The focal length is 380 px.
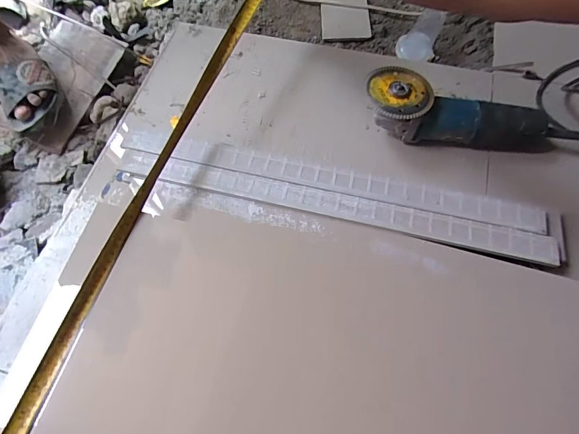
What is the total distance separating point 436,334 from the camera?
1.660ft

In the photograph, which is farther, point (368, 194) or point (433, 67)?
point (433, 67)

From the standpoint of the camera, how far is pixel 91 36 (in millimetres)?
784

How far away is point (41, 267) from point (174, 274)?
16.0cm

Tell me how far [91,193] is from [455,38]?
28.36 inches

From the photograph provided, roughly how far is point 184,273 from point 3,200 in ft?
1.459

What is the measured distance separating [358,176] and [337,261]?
0.407 ft

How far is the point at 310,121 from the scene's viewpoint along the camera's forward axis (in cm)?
64.6

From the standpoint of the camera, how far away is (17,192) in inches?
26.68

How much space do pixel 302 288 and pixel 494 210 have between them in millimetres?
272

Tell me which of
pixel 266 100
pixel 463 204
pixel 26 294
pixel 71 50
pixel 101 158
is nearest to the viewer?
pixel 26 294

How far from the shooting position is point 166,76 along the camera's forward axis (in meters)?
0.680

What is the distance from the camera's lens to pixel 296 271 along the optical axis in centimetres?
52.7

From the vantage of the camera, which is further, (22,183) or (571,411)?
(22,183)

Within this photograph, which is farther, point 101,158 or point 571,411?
point 101,158

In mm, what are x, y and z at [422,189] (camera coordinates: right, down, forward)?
(179, -38, 538)

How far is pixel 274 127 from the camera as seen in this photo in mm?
639

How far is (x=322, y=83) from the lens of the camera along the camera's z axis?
26.56 inches

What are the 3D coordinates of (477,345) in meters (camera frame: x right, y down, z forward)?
(0.230, 0.158, 0.494)

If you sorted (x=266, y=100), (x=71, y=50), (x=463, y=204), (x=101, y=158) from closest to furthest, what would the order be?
(x=463, y=204)
(x=101, y=158)
(x=266, y=100)
(x=71, y=50)

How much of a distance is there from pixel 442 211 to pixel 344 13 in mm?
514

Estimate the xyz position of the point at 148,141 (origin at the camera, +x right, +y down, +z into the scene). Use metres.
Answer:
(-0.213, -0.114, 0.560)

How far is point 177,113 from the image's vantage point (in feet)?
2.124
